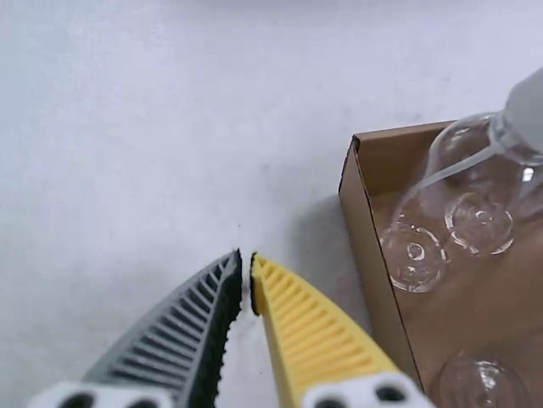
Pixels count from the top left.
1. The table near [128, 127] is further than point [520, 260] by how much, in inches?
~1.8 in.
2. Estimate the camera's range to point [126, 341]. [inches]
~3.5 in.
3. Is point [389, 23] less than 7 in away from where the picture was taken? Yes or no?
No.
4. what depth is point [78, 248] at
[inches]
~7.9 in.
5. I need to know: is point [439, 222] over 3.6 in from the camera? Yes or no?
Yes.
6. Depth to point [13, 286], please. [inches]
~7.5 in.
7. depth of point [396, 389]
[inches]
~3.0 in.
